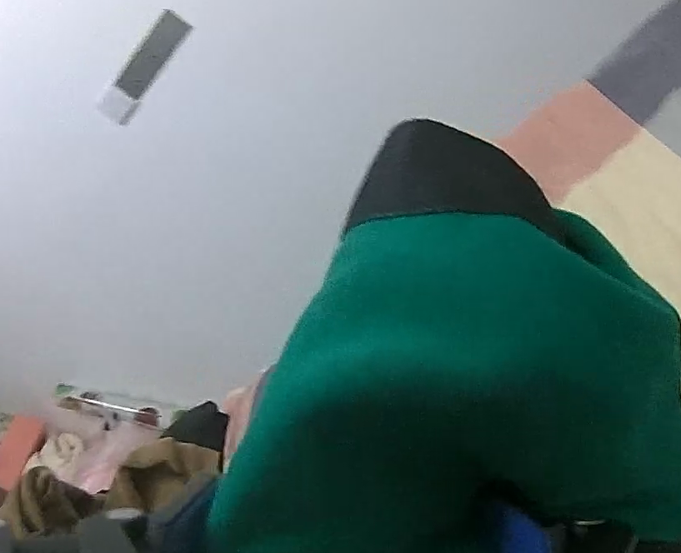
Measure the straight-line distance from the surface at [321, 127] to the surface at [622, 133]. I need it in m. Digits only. 1.20
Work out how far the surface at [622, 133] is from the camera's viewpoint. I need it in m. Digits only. 0.45
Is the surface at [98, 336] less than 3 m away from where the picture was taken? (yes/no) Yes.
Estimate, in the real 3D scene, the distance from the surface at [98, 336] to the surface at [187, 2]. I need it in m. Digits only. 1.06
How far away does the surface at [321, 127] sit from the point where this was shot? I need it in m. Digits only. 1.59
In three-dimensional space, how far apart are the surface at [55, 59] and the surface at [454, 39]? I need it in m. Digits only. 1.06
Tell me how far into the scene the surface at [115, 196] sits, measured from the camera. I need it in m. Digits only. 1.67
